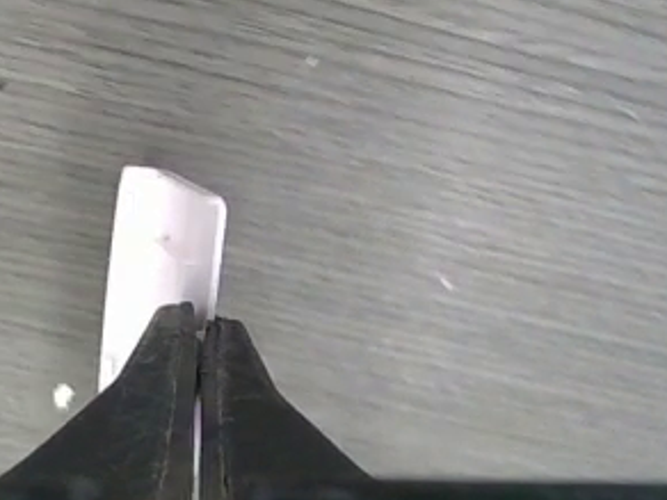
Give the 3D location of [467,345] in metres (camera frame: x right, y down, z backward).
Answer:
(0.027, 0.020, -0.191)

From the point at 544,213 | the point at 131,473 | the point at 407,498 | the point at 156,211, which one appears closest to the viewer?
the point at 407,498

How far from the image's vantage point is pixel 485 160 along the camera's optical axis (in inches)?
7.18

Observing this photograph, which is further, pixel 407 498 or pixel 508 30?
pixel 508 30

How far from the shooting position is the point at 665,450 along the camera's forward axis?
204 mm

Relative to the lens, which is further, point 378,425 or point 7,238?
point 378,425

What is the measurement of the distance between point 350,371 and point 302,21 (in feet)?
0.234

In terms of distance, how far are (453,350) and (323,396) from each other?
0.094ft

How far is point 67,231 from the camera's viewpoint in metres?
0.171

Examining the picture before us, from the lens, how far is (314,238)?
18.0 cm

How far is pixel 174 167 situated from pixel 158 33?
0.085ft

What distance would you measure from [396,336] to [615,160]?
0.056 metres

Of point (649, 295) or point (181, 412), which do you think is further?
point (649, 295)

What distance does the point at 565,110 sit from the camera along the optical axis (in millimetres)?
183

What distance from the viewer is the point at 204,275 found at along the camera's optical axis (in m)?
0.155

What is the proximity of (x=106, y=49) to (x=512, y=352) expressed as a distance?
0.103 metres

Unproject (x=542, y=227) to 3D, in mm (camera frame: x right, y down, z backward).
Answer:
(42, -5, -188)

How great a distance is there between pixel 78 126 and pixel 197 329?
55mm

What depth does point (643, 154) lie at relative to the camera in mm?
188

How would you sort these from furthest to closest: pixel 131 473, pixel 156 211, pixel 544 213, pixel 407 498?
pixel 544 213
pixel 156 211
pixel 131 473
pixel 407 498

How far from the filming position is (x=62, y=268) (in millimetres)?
172

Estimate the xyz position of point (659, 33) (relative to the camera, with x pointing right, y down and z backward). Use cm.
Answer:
(6.3, -4.3, -18.3)

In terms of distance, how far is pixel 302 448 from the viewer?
90 millimetres
